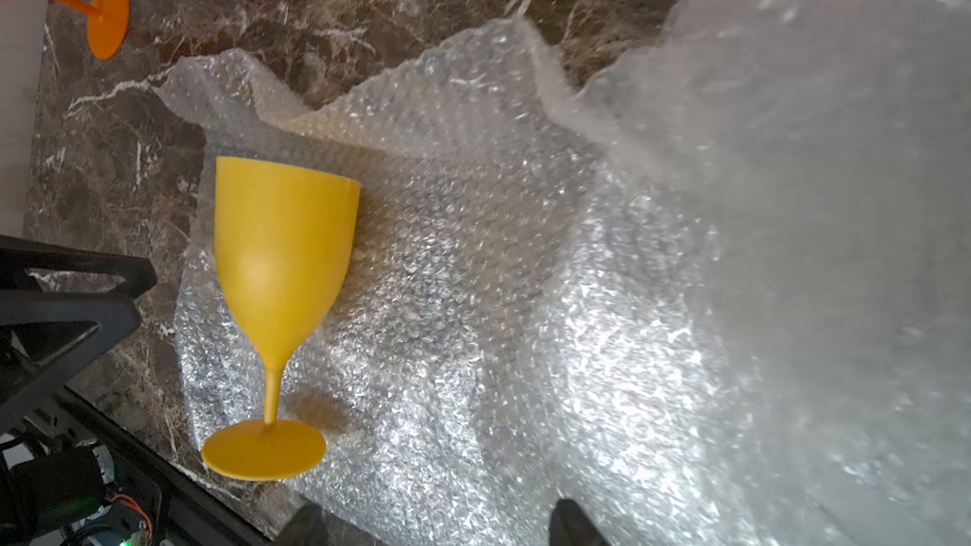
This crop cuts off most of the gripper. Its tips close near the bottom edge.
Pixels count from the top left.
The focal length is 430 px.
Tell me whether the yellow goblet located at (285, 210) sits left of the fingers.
Yes.
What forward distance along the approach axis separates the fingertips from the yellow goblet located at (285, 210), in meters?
0.158
